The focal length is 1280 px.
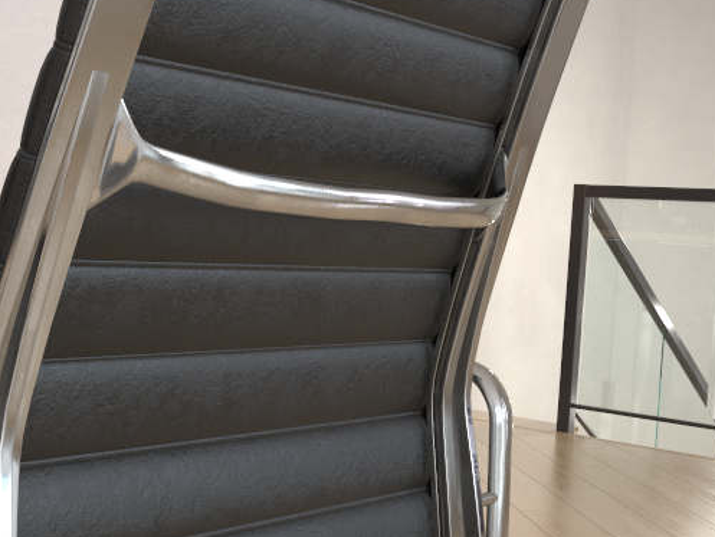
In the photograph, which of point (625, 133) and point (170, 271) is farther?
point (625, 133)

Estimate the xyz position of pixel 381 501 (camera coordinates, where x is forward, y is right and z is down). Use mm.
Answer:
(964, 18, 175)

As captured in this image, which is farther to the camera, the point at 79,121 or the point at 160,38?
the point at 160,38

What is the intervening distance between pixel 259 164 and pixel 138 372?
0.47 ft

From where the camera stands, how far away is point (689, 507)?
3.89 metres

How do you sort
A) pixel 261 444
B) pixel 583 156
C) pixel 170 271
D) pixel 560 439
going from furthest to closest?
pixel 583 156 → pixel 560 439 → pixel 261 444 → pixel 170 271

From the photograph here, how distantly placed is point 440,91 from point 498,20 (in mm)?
69

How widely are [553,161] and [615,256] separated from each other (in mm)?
1942

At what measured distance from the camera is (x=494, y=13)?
895 millimetres

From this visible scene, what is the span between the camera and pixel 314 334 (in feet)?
2.87

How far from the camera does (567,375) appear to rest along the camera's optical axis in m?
5.21

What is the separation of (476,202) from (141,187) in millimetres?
256

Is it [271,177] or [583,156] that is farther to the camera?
[583,156]

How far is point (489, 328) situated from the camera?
658cm

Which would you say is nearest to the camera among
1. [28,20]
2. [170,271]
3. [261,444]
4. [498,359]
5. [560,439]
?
[170,271]

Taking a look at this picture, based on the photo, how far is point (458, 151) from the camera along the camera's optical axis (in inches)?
36.6

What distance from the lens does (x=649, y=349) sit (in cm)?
503

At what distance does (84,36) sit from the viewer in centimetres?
61

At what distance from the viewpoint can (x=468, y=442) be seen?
101 centimetres

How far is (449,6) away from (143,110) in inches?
10.3

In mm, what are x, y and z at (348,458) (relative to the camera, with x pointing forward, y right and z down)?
(927, -7, 138)

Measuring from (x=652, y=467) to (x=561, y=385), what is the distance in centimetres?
74

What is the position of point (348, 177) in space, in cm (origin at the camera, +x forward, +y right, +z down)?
(84, -1, -6)
